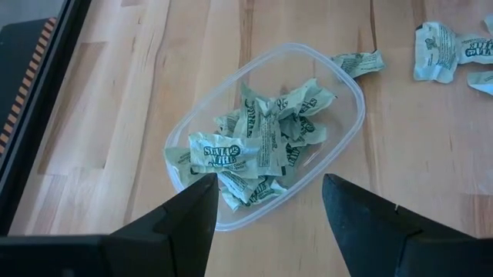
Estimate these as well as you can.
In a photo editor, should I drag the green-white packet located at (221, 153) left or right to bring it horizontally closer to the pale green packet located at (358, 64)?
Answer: right
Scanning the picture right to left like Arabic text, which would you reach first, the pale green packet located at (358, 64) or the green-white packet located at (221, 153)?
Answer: the pale green packet
